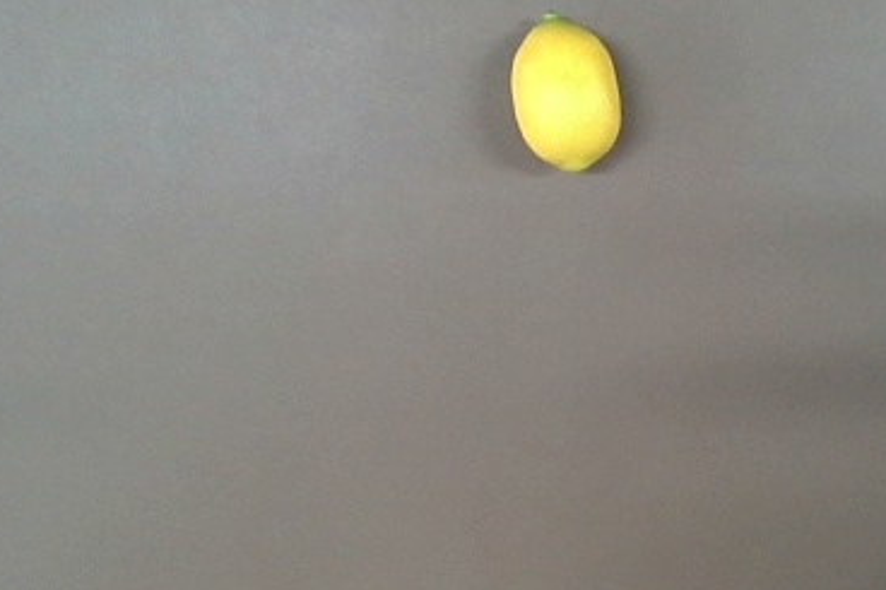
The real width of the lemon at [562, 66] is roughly 5.9 cm.
